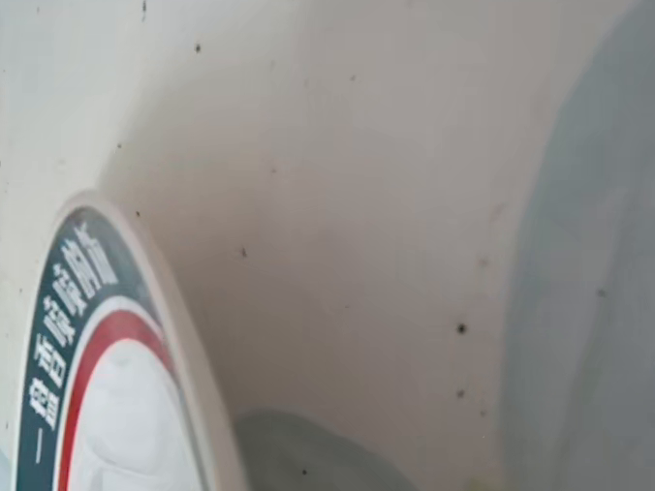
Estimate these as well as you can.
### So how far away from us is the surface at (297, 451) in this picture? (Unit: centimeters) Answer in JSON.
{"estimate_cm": 11.2}

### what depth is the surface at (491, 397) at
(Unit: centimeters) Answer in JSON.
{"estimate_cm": 8.9}

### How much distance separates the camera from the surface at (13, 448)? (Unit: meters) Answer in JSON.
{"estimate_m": 0.210}

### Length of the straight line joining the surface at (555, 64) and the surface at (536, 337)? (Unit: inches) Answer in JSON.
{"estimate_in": 1.2}

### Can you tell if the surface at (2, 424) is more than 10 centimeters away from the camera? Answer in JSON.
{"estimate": true}

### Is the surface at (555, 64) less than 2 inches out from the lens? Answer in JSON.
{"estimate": false}

